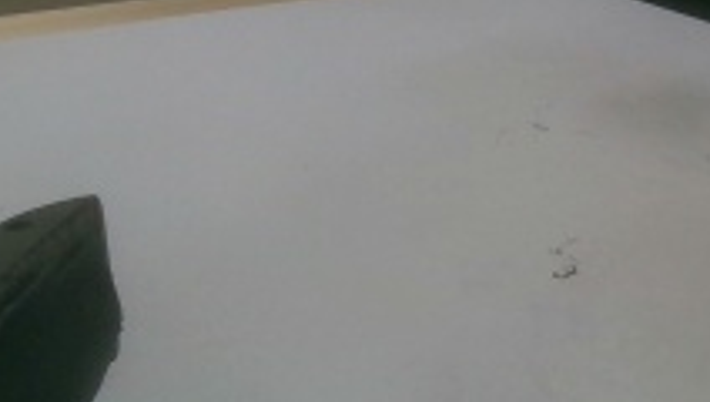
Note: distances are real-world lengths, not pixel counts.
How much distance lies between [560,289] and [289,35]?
25.9 cm

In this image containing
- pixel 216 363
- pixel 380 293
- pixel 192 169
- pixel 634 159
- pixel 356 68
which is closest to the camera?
pixel 216 363

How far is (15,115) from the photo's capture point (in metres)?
0.323

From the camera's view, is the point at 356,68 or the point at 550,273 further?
the point at 356,68

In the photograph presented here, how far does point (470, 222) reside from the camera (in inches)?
11.39

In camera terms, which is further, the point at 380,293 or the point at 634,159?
the point at 634,159

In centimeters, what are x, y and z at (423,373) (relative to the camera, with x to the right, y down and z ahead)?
(2.0, 5.1, 21.5)

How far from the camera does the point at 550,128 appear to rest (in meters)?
0.376

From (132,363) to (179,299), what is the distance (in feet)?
0.099

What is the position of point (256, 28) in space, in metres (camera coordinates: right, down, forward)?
(-0.061, -0.107, 0.448)

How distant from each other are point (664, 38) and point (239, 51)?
0.328 m

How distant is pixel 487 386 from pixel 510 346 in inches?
0.80

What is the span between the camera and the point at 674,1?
0.744 meters

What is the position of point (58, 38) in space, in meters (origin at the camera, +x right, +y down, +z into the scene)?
(-0.163, -0.090, 0.401)

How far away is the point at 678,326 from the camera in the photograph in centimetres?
24.6

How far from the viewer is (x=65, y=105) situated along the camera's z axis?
33.7cm

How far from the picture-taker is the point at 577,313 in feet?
0.811

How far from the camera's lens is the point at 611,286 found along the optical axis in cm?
26.2

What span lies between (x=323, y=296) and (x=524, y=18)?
1.219 ft

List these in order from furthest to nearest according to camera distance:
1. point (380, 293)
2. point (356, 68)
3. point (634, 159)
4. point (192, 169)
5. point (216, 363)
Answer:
point (356, 68)
point (634, 159)
point (192, 169)
point (380, 293)
point (216, 363)

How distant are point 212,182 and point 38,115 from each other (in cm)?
9.3

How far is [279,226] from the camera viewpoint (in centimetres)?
27.5
